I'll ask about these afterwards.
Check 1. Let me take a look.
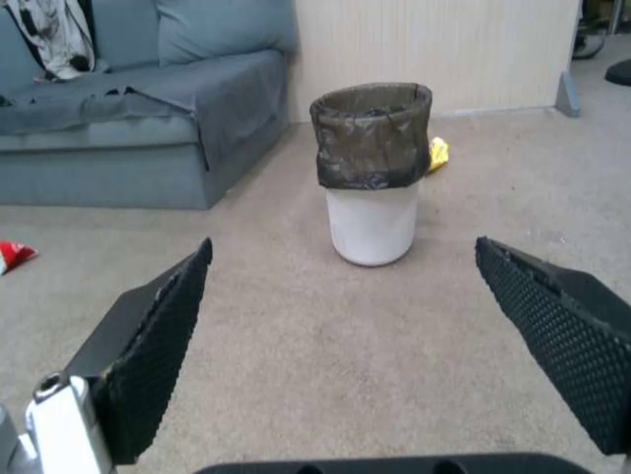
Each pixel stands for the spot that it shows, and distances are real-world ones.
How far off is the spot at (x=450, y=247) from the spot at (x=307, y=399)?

44.2 cm

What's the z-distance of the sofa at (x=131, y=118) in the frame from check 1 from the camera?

92.6 cm

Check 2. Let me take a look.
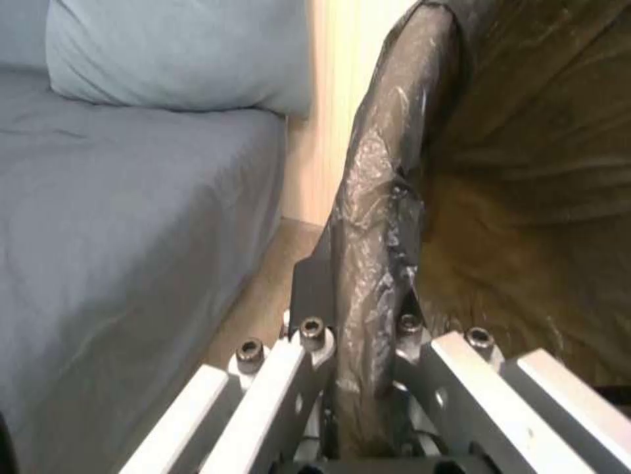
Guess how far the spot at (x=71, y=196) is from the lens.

46.5 cm

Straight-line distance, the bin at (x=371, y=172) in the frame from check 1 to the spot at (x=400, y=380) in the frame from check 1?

28.0 cm

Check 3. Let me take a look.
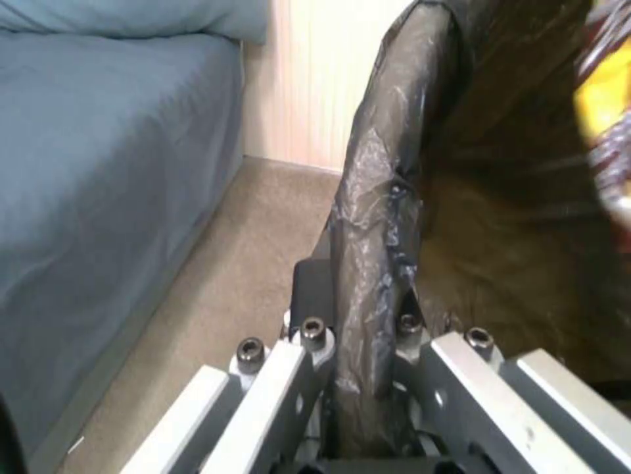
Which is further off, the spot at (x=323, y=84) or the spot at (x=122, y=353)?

the spot at (x=323, y=84)

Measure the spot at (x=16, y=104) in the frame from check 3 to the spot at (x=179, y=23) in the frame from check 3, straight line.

29.8 cm

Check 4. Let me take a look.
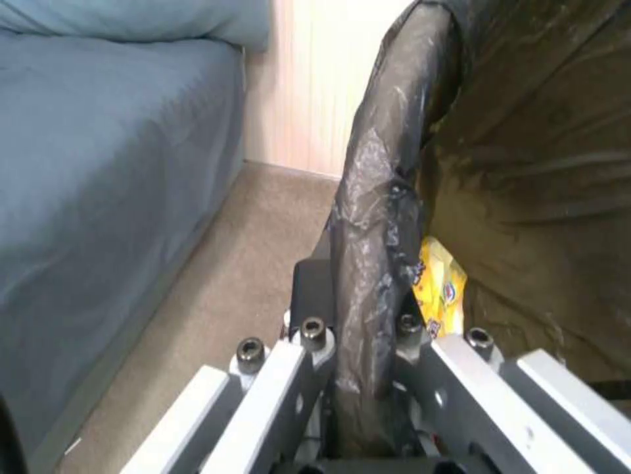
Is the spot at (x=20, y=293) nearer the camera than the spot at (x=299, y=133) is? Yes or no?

yes

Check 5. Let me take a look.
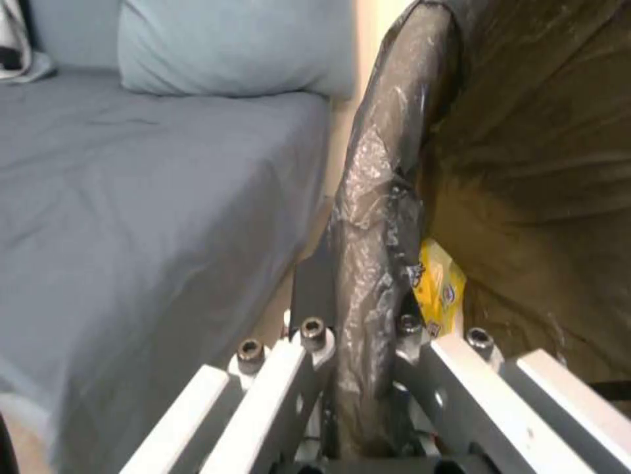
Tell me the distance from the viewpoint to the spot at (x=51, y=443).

28.2 cm

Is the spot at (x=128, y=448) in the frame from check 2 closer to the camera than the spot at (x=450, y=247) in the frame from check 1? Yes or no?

yes

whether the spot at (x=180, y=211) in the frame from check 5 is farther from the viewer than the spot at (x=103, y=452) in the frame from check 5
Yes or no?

yes

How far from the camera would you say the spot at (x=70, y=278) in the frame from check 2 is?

35.8 cm

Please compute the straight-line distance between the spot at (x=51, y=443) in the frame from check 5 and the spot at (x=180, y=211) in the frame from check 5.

25.1 cm

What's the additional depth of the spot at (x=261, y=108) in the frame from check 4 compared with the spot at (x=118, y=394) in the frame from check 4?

35.4 cm

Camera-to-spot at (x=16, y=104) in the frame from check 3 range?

45.3 cm

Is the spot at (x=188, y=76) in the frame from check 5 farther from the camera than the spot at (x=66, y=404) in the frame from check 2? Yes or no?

yes

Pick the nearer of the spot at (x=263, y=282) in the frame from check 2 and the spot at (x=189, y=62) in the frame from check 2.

the spot at (x=189, y=62) in the frame from check 2

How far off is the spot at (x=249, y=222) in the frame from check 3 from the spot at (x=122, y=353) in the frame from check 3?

35.1 cm

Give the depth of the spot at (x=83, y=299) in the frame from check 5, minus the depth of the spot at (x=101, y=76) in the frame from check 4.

-18.3 cm

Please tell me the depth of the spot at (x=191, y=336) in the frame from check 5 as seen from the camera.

44.1 cm

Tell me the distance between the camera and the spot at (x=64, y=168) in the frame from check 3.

37.7 cm

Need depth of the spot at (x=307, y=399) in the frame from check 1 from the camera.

49.7 cm

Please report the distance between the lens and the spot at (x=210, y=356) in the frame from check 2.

66.5 cm

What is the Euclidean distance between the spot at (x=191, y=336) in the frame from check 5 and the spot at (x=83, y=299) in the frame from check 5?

13.2 cm

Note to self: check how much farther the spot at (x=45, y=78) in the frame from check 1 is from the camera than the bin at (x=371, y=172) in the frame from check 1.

99.0 cm

